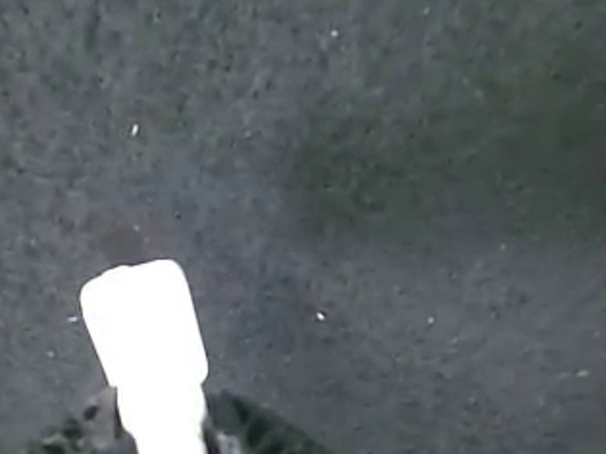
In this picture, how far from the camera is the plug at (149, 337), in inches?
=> I'd estimate 4.7 in.
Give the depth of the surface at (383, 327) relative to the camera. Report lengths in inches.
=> About 6.3 in from the camera.
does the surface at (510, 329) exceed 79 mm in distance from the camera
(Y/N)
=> Y
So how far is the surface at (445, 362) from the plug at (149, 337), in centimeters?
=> I get 6.4 cm.
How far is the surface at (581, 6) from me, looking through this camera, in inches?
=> I'd say 5.1 in.
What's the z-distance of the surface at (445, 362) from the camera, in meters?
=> 0.162 m.
